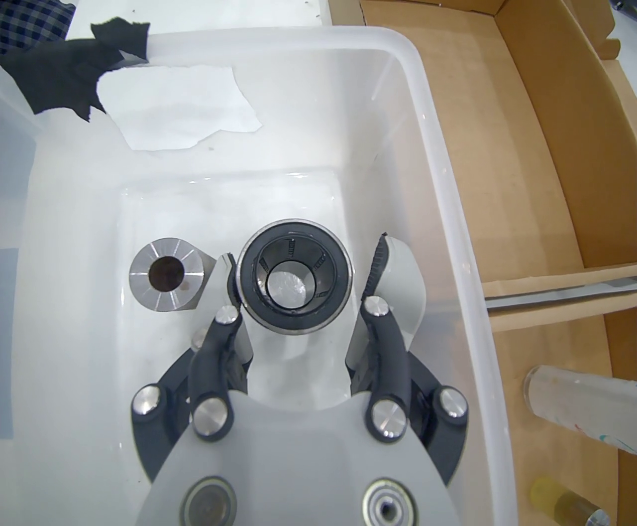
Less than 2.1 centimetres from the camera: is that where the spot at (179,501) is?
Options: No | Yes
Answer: No
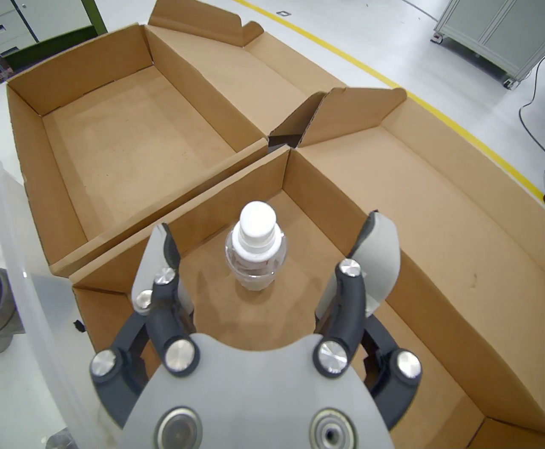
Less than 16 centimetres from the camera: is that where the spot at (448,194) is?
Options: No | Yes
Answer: No
